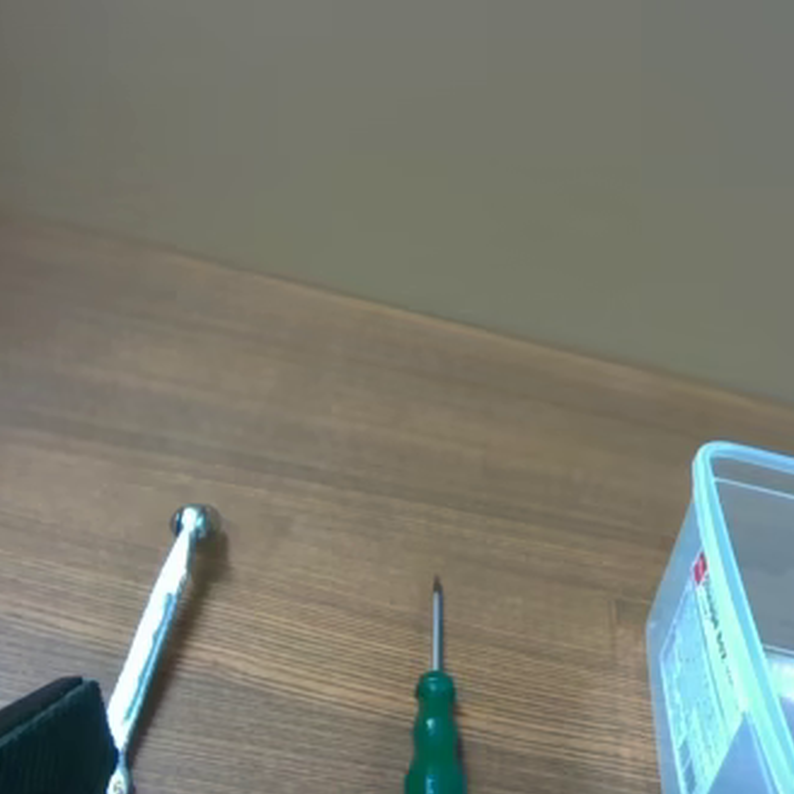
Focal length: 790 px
In a right-to-left scan of the image, is the silver wrench at (199, 524) met before or after the midpoint?
after

Turn this photo 90° to the right: does the silver wrench at (199, 524) end up above or below the screwdriver at (434, 775)?
above

Cutting away the image from the top down, is the thin metal shaft at (441, 601) gone before the screwdriver at (434, 775)?
yes

